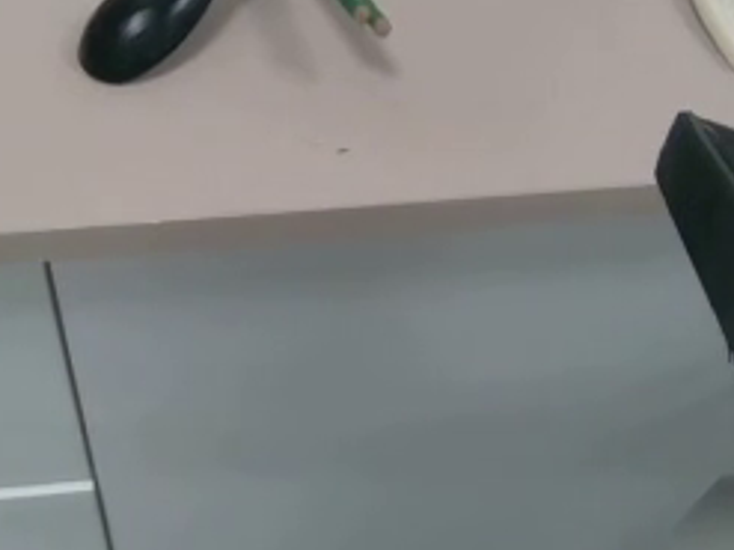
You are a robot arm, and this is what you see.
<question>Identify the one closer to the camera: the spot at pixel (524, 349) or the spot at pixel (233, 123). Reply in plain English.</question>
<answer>The spot at pixel (233, 123), I think.</answer>
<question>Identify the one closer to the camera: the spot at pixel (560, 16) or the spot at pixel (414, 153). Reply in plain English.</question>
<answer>The spot at pixel (414, 153), I think.</answer>
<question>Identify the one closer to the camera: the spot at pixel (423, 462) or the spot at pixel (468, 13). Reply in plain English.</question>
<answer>The spot at pixel (468, 13), I think.</answer>
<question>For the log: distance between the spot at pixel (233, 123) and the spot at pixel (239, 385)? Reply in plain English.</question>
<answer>Around 14.5cm, point to point.</answer>
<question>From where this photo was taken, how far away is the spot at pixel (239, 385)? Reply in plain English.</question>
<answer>The depth is 44.7cm.</answer>
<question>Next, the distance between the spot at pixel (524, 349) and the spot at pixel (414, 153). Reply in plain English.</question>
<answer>Close to 15.0cm.</answer>
